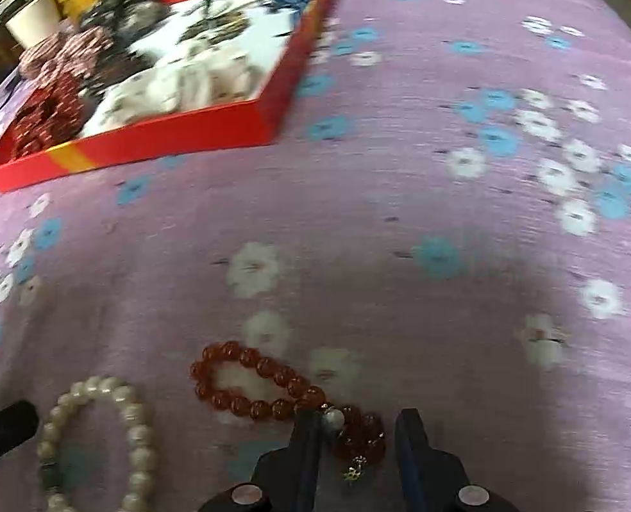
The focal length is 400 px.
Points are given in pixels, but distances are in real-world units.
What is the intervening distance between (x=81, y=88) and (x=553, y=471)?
0.394 m

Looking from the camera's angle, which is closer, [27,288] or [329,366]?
[329,366]

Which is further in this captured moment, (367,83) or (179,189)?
(367,83)

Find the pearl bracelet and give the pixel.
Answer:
(99,454)

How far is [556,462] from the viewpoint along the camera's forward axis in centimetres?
9.9

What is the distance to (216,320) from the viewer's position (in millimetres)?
153

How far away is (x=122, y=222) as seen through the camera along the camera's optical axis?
195 mm

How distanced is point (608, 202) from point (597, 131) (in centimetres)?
5.6

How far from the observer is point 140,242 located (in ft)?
0.606

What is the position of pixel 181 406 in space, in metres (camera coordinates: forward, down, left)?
(0.136, 0.055, 0.052)

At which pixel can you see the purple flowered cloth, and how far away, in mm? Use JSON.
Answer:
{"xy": [490, 274], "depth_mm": 141}

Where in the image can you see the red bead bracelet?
[266,383]

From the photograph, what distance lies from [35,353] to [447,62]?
295 mm

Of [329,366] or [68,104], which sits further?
[68,104]

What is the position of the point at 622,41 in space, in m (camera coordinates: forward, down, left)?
(0.233, -0.210, -0.261)

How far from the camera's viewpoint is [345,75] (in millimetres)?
230

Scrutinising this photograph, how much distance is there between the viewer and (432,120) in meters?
0.194

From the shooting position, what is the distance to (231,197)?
0.187 metres

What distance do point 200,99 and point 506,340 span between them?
183 millimetres

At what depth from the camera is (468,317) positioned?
13.4 centimetres
